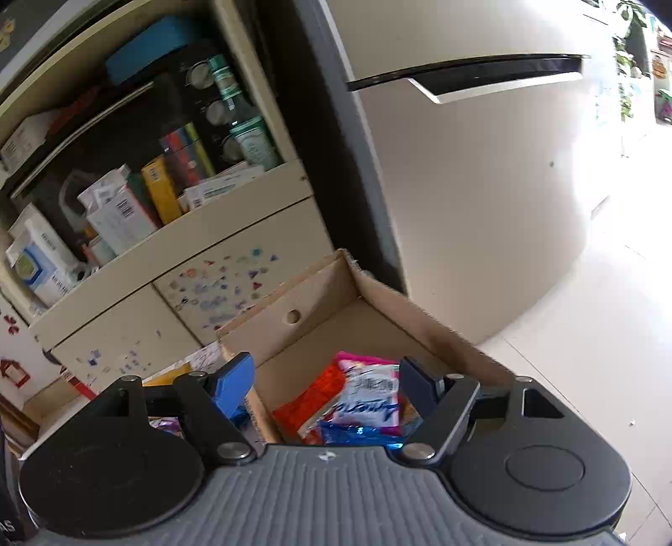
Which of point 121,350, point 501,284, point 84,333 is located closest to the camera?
point 84,333

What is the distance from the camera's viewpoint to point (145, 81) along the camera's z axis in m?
0.334

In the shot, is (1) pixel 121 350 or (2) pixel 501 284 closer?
(1) pixel 121 350

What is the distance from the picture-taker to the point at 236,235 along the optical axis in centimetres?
43.1

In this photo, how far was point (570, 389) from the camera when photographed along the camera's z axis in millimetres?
491

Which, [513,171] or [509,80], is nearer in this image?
[509,80]

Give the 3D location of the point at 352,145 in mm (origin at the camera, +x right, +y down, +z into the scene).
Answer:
(37, -206, 423)

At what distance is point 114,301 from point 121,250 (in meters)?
0.083

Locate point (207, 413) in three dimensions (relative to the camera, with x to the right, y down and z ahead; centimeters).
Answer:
(-3.0, 3.2, 7.0)

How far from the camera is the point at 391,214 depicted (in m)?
0.387

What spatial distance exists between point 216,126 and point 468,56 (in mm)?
374

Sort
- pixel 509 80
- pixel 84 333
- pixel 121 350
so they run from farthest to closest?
pixel 121 350
pixel 84 333
pixel 509 80

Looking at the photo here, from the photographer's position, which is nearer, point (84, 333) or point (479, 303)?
point (84, 333)

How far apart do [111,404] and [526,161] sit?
0.569 m

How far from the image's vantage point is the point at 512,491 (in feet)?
0.131

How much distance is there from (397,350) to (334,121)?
33.7cm

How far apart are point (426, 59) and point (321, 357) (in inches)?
15.30

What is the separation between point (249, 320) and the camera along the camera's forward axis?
0.373 meters

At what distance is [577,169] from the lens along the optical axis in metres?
0.472

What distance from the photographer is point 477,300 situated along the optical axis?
53.7 cm

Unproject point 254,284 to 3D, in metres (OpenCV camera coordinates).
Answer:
(-0.112, -0.003, 0.481)

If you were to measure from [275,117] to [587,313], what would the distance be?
2.702 feet

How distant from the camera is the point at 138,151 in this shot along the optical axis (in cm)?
38.7
